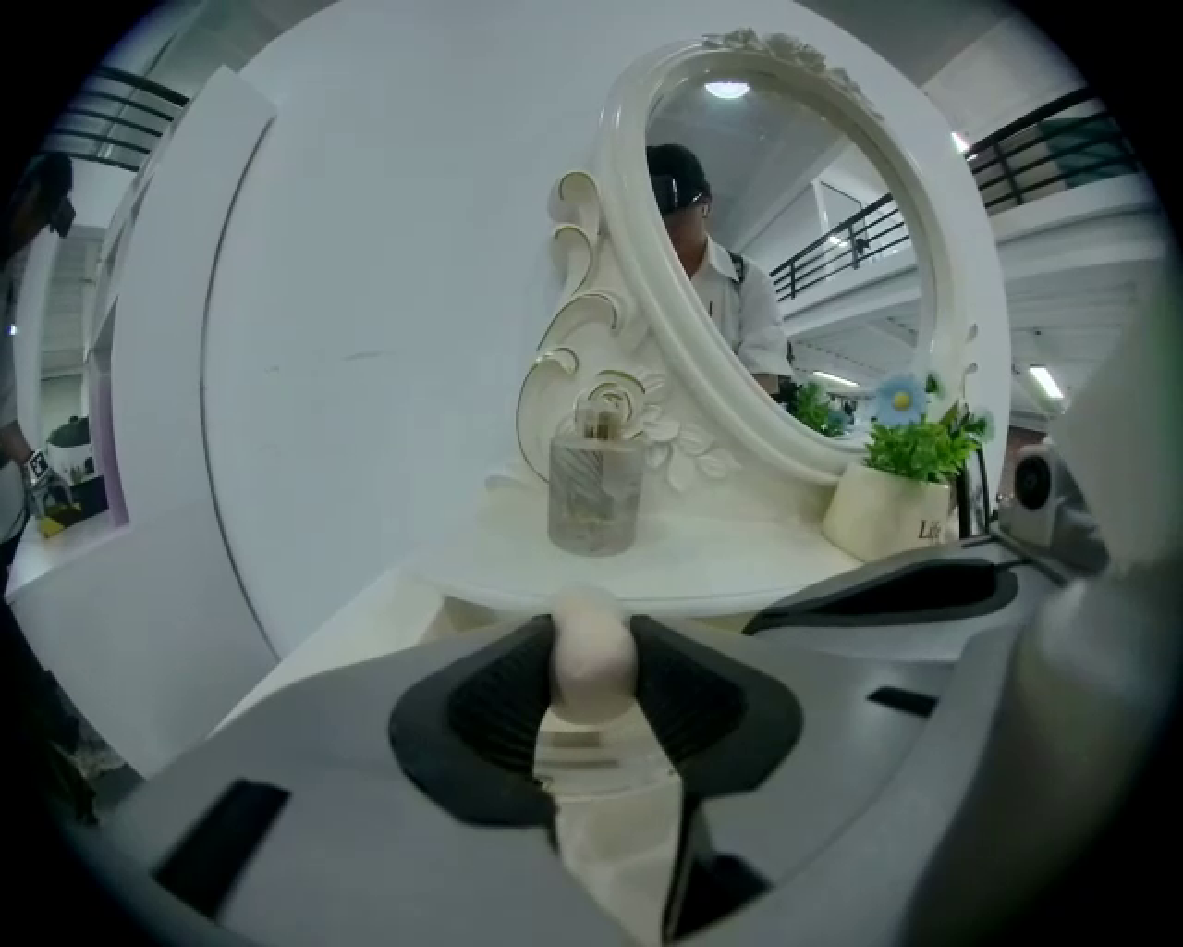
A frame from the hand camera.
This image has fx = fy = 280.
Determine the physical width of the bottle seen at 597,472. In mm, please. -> 61
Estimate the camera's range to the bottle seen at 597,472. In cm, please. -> 17.0
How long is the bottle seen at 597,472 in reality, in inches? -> 4.1
